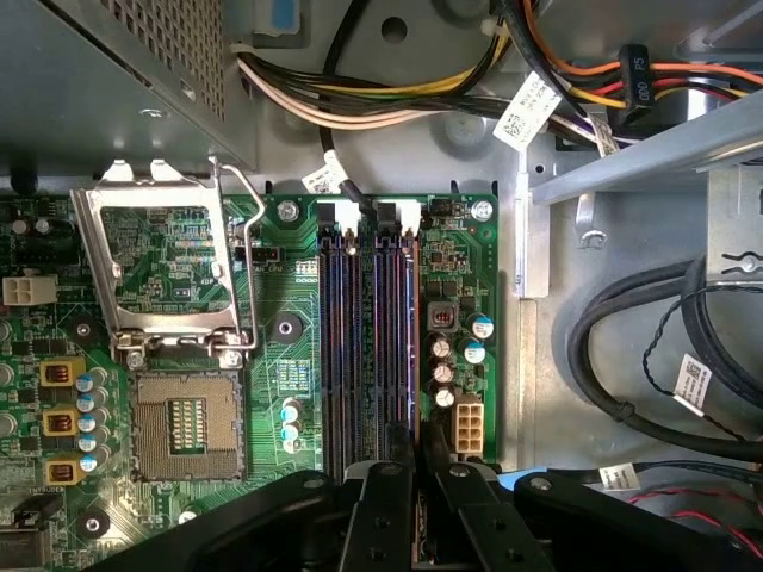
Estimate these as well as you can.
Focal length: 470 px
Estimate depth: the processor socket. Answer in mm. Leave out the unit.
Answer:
178
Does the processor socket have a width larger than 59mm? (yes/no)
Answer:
no
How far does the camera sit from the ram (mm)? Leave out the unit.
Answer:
167
